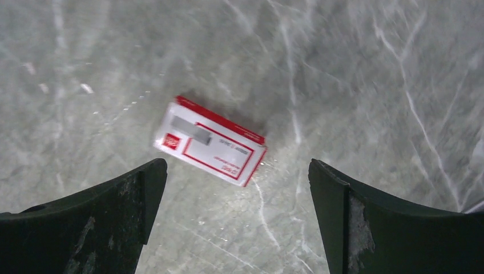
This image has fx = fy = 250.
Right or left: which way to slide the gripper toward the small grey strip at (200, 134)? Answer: left
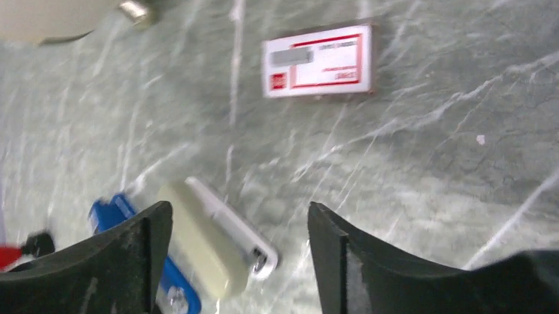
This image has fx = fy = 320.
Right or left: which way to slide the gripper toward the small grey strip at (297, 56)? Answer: right
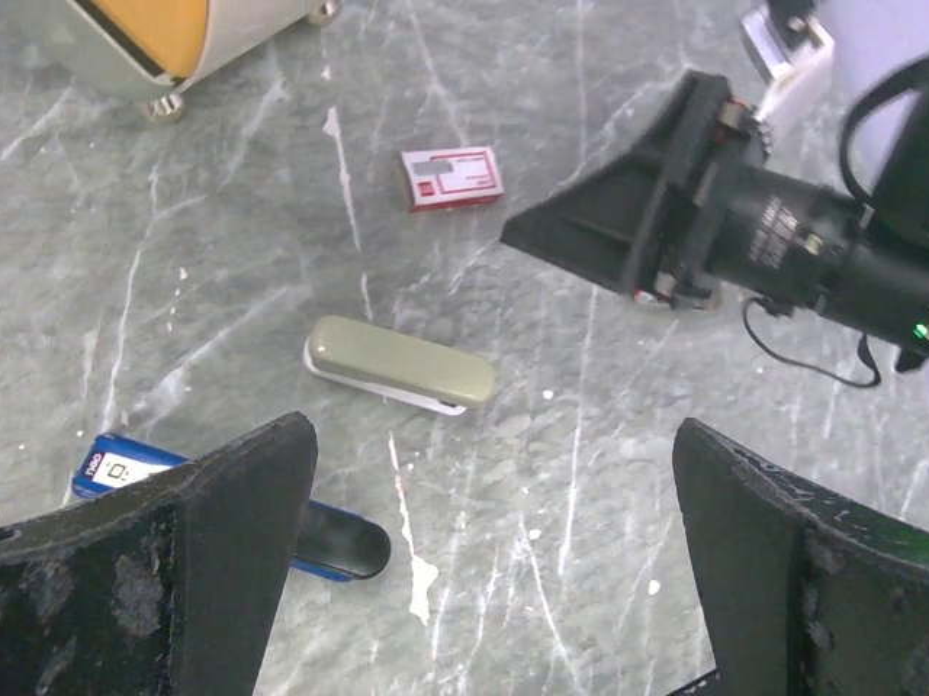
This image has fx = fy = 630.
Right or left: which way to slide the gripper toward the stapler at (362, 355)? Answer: left
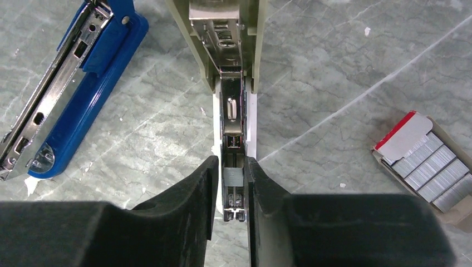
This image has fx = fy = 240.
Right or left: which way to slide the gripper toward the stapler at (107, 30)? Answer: left
